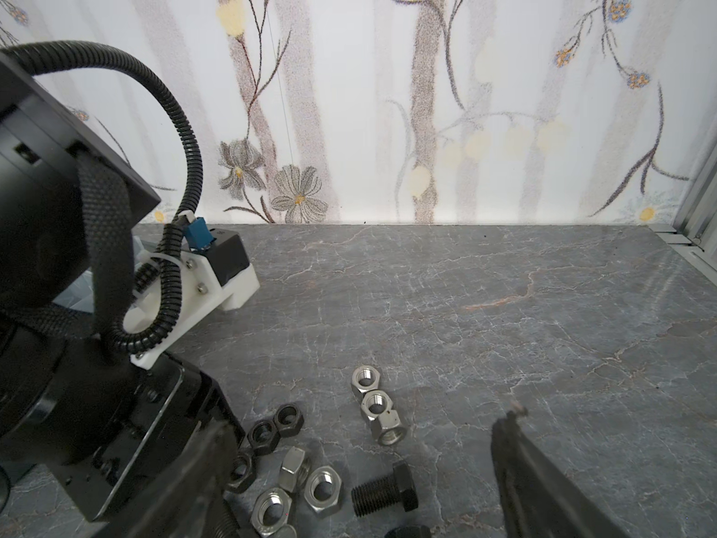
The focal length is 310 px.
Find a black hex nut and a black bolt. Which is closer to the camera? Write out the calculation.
Black hex nut: at (245, 460), depth ≈ 22.8 cm
Black bolt: at (391, 490), depth ≈ 19.7 cm
Depths: 19.7 < 22.8
Closer: black bolt
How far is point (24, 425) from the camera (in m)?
0.12
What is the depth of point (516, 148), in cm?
44.6
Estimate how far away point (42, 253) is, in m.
0.11
